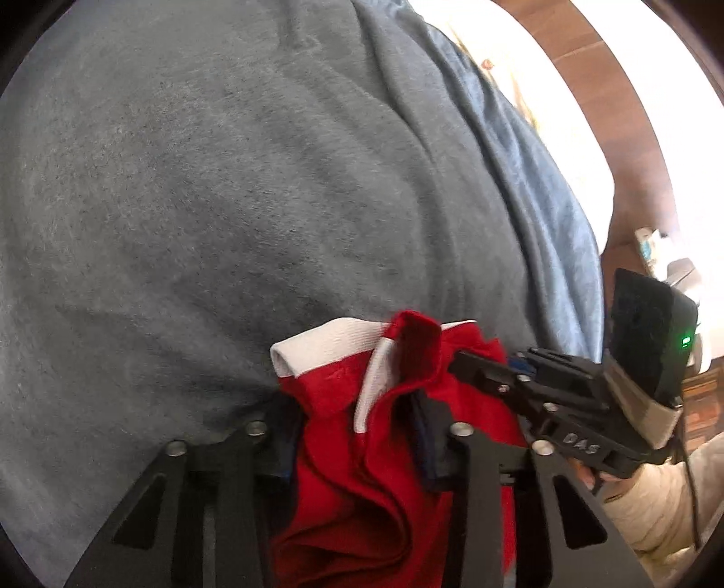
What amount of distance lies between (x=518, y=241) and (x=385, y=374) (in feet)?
0.66

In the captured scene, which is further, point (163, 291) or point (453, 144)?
point (453, 144)

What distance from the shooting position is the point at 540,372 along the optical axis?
16.0 centimetres

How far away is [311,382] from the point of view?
8.4 centimetres

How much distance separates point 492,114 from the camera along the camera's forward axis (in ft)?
0.91

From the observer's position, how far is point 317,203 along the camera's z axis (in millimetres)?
117

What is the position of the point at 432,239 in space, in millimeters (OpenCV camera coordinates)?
(43, -38, 152)

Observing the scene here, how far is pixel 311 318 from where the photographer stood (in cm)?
10.7

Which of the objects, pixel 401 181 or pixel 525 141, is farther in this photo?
pixel 525 141

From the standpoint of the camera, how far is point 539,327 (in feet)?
0.70

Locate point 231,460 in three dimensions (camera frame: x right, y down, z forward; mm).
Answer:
(-35, 42, 63)

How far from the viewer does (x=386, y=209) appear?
0.452ft

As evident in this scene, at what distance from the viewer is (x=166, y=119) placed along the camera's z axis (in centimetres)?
7.7

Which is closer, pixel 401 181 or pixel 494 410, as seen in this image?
pixel 494 410

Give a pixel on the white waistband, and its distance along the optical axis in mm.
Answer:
(321, 346), 91 mm

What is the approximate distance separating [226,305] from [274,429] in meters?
0.04

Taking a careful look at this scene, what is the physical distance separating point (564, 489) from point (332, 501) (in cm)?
7.3

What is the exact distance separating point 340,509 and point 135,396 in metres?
0.07
